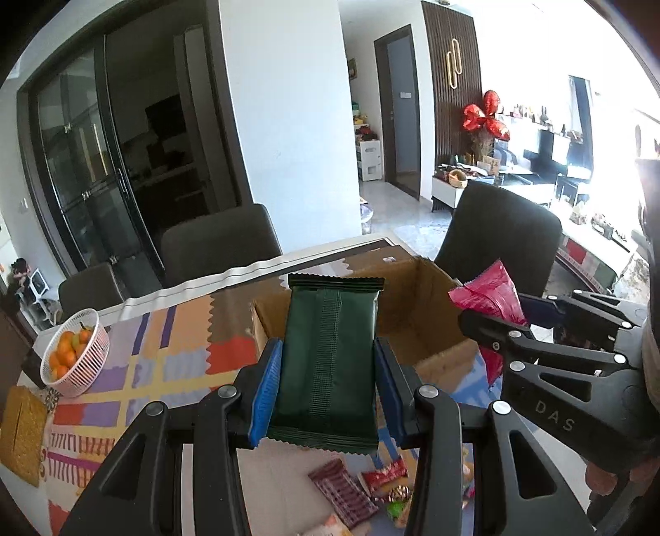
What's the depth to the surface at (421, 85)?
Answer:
72.6 inches
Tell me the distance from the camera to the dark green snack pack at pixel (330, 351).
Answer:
4.5 inches
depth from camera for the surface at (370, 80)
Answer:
107.7 inches
